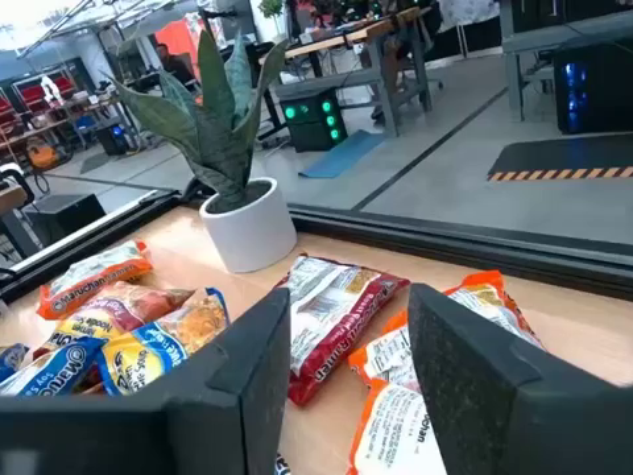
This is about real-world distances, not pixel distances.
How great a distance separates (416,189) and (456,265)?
2308 mm

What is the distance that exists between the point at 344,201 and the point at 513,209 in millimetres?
1044

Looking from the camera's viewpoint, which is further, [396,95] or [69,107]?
[69,107]

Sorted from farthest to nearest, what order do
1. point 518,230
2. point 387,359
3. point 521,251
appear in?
point 518,230 > point 521,251 > point 387,359

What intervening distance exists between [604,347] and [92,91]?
5801 millimetres

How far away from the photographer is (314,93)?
3587 mm

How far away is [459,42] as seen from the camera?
5183 mm

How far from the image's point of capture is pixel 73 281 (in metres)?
0.50

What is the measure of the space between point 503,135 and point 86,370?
3.07m

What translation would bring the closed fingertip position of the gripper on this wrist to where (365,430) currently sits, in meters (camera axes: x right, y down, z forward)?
(0.015, 0.072, 0.090)

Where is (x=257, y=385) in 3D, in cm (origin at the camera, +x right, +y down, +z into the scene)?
(-0.9, 2.3, 6.5)

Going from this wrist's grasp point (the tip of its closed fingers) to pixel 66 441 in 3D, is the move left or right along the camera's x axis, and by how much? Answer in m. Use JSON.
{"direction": "left", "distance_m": 0.029}

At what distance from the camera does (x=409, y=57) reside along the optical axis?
392.6 centimetres

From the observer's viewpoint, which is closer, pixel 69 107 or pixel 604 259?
pixel 604 259

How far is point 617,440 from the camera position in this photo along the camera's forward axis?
0.145 ft

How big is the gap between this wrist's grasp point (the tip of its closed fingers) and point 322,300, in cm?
23.6

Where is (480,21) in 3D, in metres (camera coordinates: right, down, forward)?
(1.906, -2.506, 4.969)

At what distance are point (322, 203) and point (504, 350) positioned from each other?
2816mm

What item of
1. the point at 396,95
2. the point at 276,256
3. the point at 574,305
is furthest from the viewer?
the point at 396,95

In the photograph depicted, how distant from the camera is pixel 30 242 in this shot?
6.909 feet

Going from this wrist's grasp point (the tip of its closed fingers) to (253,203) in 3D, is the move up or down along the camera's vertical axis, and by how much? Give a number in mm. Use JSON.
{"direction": "up", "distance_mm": 54}

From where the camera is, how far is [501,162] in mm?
2569

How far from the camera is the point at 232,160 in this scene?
1.453 feet

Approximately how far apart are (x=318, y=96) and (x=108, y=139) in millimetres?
3185

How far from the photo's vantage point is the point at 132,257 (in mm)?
540

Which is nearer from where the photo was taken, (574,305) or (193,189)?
(574,305)

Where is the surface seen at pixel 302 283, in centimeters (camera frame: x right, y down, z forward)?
(-1.2, 3.9, 37.3)
